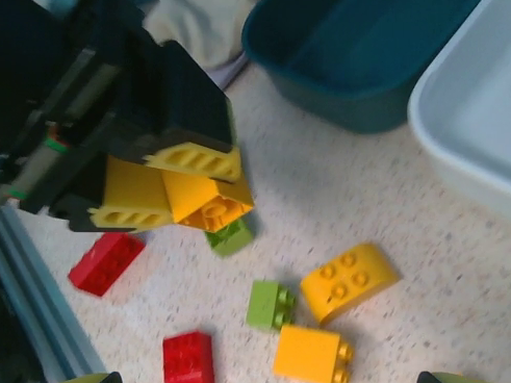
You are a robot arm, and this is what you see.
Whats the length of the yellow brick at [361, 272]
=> 6.0 centimetres end to end.
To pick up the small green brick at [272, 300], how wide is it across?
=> I'd estimate 3.1 centimetres.
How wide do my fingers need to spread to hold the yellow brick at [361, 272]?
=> Something like 3.4 centimetres.
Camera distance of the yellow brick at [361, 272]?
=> Approximately 26.7 centimetres.
